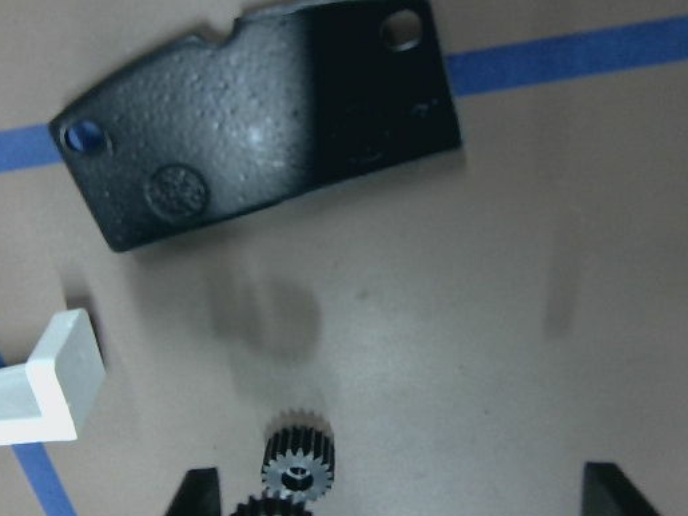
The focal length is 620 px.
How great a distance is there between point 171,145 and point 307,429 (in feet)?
0.307

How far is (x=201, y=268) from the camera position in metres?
0.165

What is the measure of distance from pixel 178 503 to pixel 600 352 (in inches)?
4.69

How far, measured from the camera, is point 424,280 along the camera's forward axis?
166mm

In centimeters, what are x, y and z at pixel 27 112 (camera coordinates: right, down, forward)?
(-7.5, -3.5, 14.8)

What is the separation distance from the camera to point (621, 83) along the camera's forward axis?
0.473ft

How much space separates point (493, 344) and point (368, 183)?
59mm

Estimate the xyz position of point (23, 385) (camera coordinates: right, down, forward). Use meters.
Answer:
(-0.086, 0.034, 0.167)

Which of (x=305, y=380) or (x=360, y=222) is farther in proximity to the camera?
(x=305, y=380)

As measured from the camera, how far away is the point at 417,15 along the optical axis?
0.131 m

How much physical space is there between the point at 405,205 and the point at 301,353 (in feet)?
0.172

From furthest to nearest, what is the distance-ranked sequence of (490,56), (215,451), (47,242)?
1. (215,451)
2. (47,242)
3. (490,56)

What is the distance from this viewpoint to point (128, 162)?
5.63 inches

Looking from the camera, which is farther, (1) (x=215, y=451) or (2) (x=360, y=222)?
(1) (x=215, y=451)

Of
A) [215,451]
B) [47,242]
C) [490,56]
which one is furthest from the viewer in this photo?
[215,451]

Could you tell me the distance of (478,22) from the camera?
139mm

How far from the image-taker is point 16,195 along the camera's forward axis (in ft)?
0.514

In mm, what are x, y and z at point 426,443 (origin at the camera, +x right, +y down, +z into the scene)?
(25, 57, 189)

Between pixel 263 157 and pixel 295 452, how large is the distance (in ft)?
0.288

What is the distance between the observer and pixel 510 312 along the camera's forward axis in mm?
170

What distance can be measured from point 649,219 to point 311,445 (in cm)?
11.2

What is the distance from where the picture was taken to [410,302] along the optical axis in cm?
16.9

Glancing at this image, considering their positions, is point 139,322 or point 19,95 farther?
point 139,322
